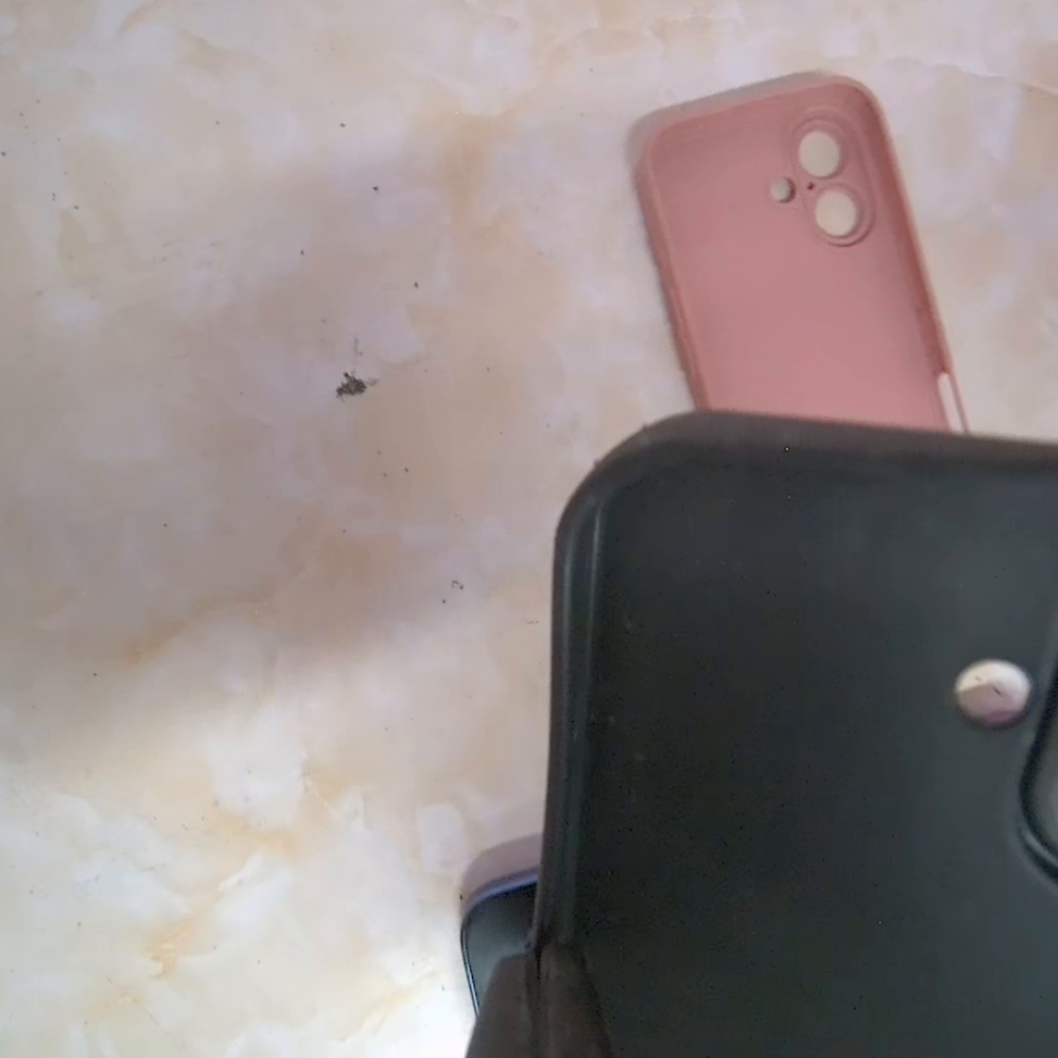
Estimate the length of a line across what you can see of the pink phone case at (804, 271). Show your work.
Real size ~ 8.0 cm
Opposite edges: (668, 307), (915, 242)
Size in pixels = sqrt((915 - 668)**2 + (307 - 242)**2) = 255 px
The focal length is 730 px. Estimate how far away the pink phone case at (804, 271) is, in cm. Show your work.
Depth = focal length * real size / size in pixels = 730 * 8.0 / 255 = 22.9 cm
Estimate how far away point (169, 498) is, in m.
0.196
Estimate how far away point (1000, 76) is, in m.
0.233
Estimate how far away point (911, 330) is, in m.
0.220
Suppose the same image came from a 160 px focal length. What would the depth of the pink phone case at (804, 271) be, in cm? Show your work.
Depth = focal length * real size / size in pixels = 160 * 8.0 / 255 = 5.0 cm
